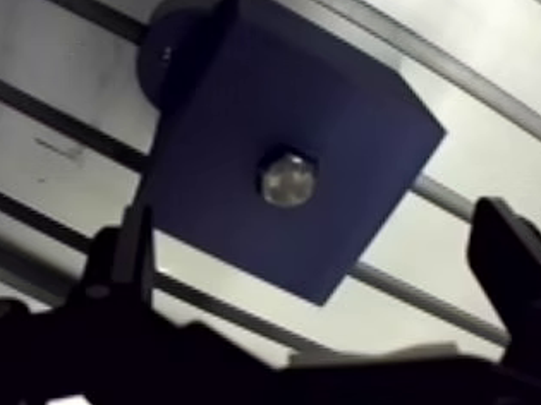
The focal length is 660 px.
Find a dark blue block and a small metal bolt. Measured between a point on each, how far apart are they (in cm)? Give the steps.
Dark blue block: at (273, 90), depth ≈ 19.4 cm
Small metal bolt: at (289, 174), depth ≈ 19.9 cm
Gap across the image ≈ 2.6 cm
Depth gap = 19.9 − 19.4 = 0.5 cm
Straight-line distance = √(gap across the image² + depth gap²) = √(2.6² + 0.5²) = 2.6 cm
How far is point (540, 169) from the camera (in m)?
0.271
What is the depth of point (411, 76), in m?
0.260
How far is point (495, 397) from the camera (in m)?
0.082
